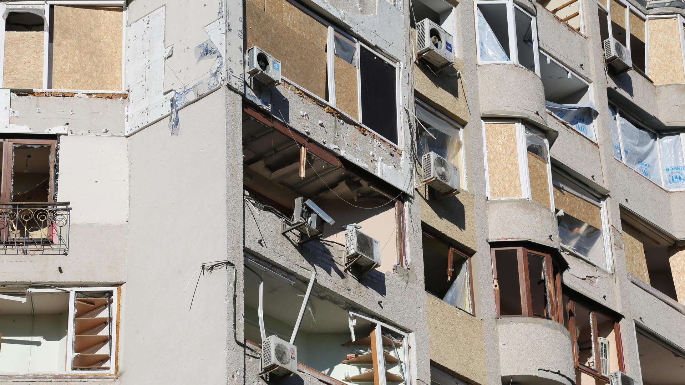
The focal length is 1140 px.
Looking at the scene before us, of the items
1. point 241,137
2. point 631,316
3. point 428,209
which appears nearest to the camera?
point 241,137

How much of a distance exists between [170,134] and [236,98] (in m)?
1.25

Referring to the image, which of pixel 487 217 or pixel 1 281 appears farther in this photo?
pixel 487 217

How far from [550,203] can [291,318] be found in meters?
6.61

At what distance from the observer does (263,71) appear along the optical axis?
1702cm

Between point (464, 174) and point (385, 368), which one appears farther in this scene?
point (464, 174)

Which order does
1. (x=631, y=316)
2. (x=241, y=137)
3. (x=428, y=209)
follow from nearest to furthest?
(x=241, y=137), (x=428, y=209), (x=631, y=316)

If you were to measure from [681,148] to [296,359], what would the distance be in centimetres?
1583

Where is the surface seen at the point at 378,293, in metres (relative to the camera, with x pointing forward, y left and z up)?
(18.19, -0.57, -1.62)

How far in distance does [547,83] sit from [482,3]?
3.46 meters

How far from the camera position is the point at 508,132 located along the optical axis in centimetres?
2258

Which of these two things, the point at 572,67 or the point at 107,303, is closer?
the point at 107,303

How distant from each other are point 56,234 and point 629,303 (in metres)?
12.8

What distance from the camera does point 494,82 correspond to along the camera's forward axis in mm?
22984

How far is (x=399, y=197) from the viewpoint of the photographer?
19625 millimetres

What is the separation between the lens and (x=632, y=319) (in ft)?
79.4

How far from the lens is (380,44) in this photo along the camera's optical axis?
2031 centimetres

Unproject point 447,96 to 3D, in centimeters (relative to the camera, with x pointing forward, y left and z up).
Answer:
(2214, -205, 187)

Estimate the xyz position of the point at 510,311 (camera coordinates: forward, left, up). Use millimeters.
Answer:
(20750, -3064, -2178)

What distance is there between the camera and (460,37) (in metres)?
23.2

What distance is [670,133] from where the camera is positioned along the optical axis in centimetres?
2877

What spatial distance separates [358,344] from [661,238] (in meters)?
11.4

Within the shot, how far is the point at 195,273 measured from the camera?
1588 centimetres
